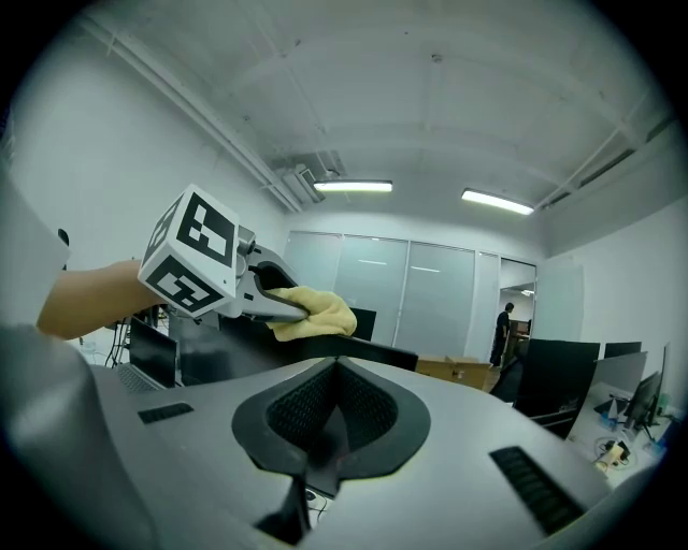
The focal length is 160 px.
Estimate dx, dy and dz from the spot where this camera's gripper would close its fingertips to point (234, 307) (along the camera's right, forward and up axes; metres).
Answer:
(-0.095, 0.030, 0.022)

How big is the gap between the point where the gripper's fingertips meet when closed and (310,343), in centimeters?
13.7

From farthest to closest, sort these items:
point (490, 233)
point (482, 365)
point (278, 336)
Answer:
point (490, 233), point (482, 365), point (278, 336)

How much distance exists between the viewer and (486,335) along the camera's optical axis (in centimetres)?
205.9

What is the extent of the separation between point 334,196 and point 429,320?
9.570 feet

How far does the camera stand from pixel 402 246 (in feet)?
8.69

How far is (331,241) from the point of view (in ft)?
9.86

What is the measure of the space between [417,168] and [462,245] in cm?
157.5

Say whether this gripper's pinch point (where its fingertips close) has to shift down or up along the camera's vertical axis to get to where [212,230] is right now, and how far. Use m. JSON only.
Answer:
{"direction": "up", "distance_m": 0.088}

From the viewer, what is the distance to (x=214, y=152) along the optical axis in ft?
5.23

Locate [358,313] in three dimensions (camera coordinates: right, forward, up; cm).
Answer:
(7.4, 71.7, -17.0)

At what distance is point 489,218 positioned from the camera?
7.509 ft

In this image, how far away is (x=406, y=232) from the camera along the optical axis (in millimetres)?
2659

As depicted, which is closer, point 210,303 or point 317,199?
point 210,303

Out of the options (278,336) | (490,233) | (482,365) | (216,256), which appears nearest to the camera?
(216,256)

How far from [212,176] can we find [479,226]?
4.34 m

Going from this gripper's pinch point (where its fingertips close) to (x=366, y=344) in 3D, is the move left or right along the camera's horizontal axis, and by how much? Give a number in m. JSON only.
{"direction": "right", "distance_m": 0.037}

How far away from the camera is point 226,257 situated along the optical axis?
0.11 m

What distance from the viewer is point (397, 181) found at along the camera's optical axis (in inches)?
111.45

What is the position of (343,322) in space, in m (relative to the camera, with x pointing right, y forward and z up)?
(0.002, 0.234, -0.070)

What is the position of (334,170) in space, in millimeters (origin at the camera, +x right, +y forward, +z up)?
(-98, 1998, 1441)

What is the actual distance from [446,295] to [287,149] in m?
3.67

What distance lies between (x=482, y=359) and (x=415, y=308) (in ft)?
4.86

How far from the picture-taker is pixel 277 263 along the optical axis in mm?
208

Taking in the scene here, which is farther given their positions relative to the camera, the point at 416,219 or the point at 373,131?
the point at 416,219

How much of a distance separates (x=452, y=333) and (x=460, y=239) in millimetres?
1589

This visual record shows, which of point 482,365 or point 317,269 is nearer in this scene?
point 482,365
